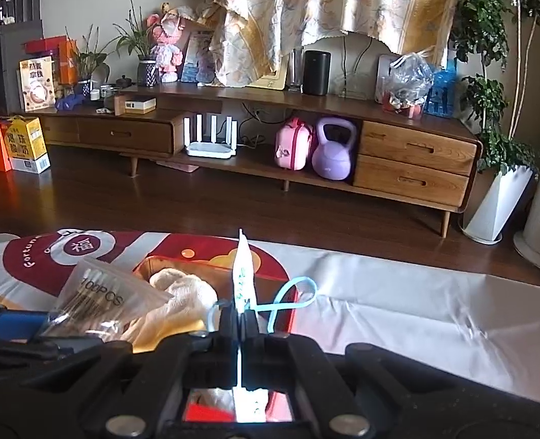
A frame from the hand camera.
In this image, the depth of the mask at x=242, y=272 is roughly 5.9 inches.
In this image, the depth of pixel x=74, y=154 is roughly 82.8 inches.
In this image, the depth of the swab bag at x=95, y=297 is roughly 8.4 inches.
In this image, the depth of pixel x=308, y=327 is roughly 17.0 inches.
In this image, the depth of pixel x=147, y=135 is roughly 67.5 inches.
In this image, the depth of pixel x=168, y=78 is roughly 71.4 inches.
